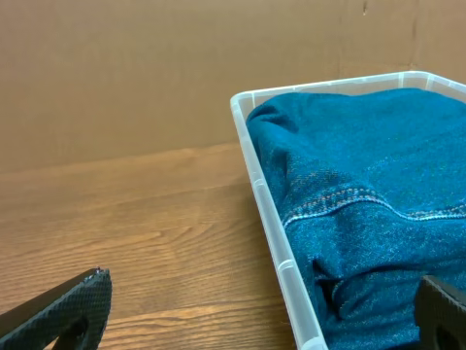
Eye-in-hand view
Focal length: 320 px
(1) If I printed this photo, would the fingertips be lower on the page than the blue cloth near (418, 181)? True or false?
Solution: true
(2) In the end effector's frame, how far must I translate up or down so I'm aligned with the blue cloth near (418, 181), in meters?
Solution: 0.031 meters down
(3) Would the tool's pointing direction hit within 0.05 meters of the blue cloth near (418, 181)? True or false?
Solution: false
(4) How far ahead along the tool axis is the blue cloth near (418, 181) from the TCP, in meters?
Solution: approximately 0.131 meters
